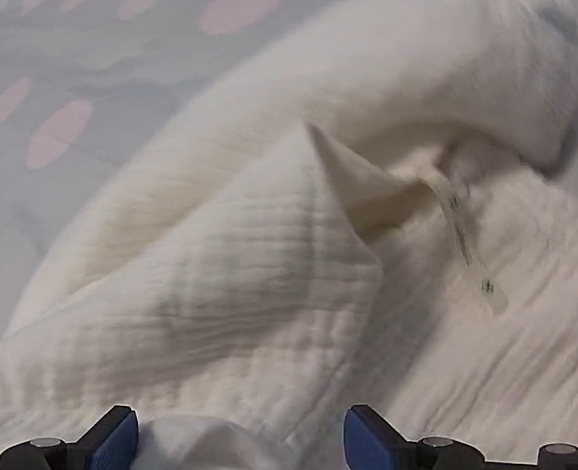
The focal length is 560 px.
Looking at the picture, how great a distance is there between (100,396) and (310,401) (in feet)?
0.196

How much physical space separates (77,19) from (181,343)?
515mm

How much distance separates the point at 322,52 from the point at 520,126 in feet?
0.279

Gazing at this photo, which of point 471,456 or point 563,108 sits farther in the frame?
point 563,108

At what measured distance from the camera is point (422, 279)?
0.686ft

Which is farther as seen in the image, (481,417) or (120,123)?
(120,123)

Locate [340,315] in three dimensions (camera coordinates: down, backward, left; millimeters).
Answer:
(24, -167, -16)

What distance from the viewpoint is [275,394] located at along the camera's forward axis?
0.154 meters

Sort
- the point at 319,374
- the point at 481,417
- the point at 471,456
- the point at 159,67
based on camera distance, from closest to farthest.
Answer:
the point at 471,456 < the point at 319,374 < the point at 481,417 < the point at 159,67

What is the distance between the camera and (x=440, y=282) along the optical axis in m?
0.211

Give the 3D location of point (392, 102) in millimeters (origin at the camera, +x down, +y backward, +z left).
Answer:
(-49, -203, -38)

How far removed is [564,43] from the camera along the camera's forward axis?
223mm

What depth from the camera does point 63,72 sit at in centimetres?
48.3

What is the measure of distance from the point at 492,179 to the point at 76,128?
0.313 meters

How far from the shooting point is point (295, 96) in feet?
0.681

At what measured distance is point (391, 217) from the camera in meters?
0.209

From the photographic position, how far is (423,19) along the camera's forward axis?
0.696 feet

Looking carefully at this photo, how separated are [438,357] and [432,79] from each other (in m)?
0.103

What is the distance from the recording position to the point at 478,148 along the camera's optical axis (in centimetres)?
22.3

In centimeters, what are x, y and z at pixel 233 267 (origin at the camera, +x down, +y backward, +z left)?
(0.9, -15.8, 1.6)

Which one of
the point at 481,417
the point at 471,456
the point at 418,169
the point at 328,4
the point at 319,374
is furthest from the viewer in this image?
the point at 328,4

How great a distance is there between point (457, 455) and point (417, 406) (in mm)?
100

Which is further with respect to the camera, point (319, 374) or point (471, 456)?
point (319, 374)
